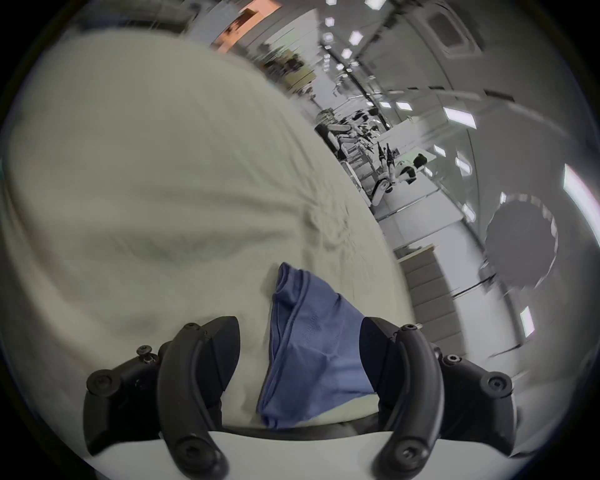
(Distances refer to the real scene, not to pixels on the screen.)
The vector from the spot at (211, 210) to the spot at (160, 200) has a length of 1.7 inches.
The vector from the spot at (400, 196) to the spot at (237, 299) has a length of 173.3 inches.
The spot at (400, 196) lies at roughly 144.2 inches from the camera.
The spot at (335, 269) appears at a camera distance of 10.5 inches.
The distance between the camera and the spot at (160, 200) comes out to 3.8 inches.
Of the two, the spot at (207, 301) and the spot at (211, 210), the farther is the spot at (211, 210).
distance from the spot at (335, 269) to the spot at (207, 301) is roughly 7.9 inches
The spot at (237, 299) is at a depth of 4.7 inches.
